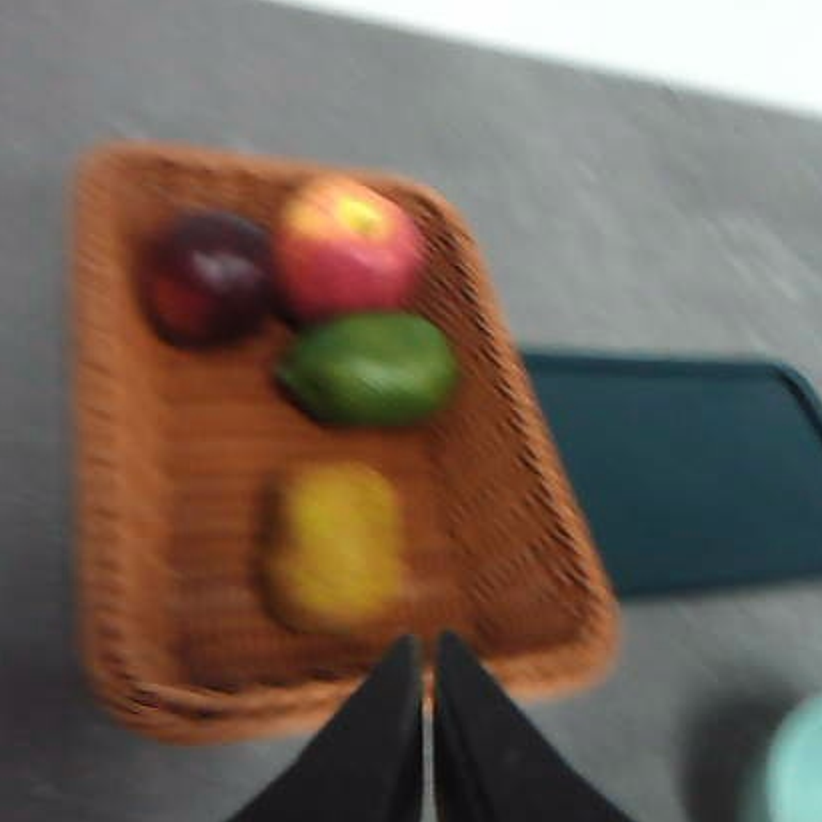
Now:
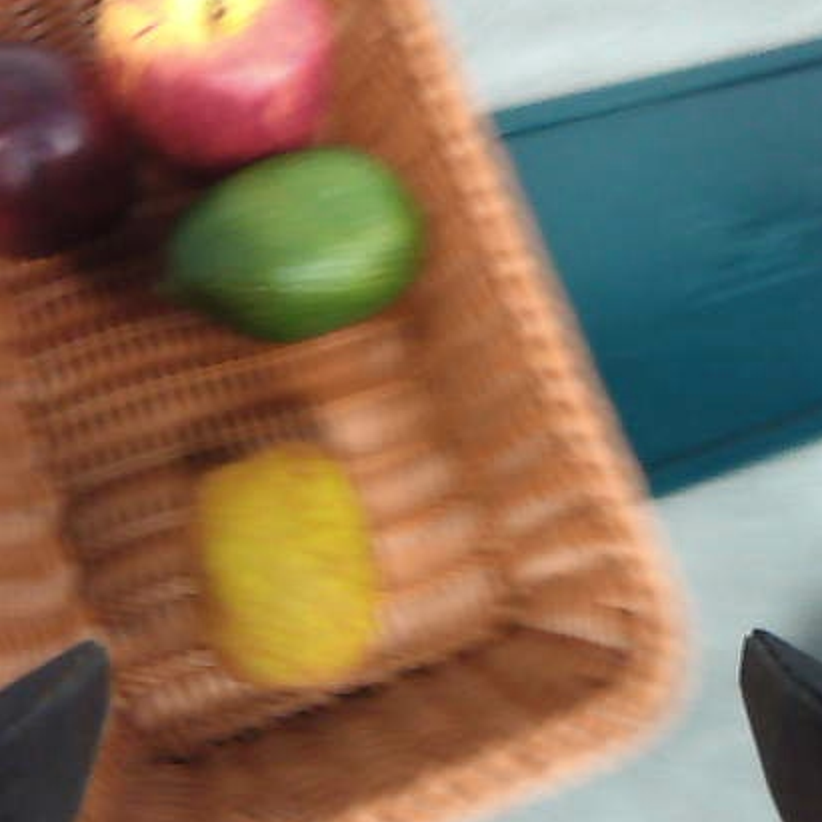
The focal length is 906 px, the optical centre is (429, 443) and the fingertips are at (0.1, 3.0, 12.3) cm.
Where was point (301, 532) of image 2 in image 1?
[361, 504]
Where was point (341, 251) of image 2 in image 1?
[410, 366]
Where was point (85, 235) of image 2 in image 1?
[229, 342]
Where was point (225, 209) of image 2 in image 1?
[340, 329]
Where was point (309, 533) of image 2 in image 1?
[366, 506]
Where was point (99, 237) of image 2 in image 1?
[234, 349]
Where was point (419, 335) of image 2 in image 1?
[438, 451]
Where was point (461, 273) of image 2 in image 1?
[478, 403]
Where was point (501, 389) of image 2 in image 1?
[496, 476]
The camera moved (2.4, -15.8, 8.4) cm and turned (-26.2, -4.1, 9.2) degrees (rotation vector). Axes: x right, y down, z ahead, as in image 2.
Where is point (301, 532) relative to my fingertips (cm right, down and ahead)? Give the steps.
Same point in image 1: (361, 504)
Lens distortion: small
Corrected for the turn = (361, 504) rotated by (26.2, 4.1, -9.2) degrees = (400, 79)
Shift in y = 79 - 532 = -453 px
Pixels from centre = 79 - 443 = -364 px
Depth = (focal length · move down - pixels from centre · move ahead) / shift = (906 · (-15.8) - (-364) · 8.4) / (-453) = (-14314.8 - (-3057.6)) / (-453) = -11257.2 / (-453) = 24.9 cm
Right of the camera = (x - centre x) · depth / focal length = (301 - 429) · 24.9 / 906 = -3.5 cm
Down from the camera = (y - centre y) · depth / focal length = (532 - 443) · 24.9 / 906 = 2.4 cm
Offset = (right, down, depth) - fingertips = (-3.5, 2.4, 24.9) - (0.1, 3.0, 12.3) = (-3.6, -0.6, 12.6) cm
Between the fingers? no
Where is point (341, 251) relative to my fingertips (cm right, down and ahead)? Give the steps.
Same point in image 1: (410, 366)
Lens distortion: small
Corrected for the turn = (410, 366) rotated by (26.2, 4.1, -9.2) degrees = (426, -102)
Shift in y = -102 - 251 = -353 px
Pixels from centre = -102 - 443 = -545 px
Depth = (focal length · move down - pixels from centre · move ahead) / shift = (906 · (-15.8) - (-545) · 8.4) / (-353) = (-14314.8 - (-4578)) / (-353) = -9736.8 / (-353) = 27.6 cm
Right of the camera = (x - centre x) · depth / focal length = (341 - 429) · 27.6 / 906 = -2.7 cm
Down from the camera = (y - centre y) · depth / focal length = (251 - 443) · 27.6 / 906 = -5.8 cm
Offset = (right, down, depth) - fingertips = (-2.7, -5.8, 27.6) - (0.1, 3.0, 12.3) = (-2.8, -8.8, 15.3) cm
Between the fingers? no
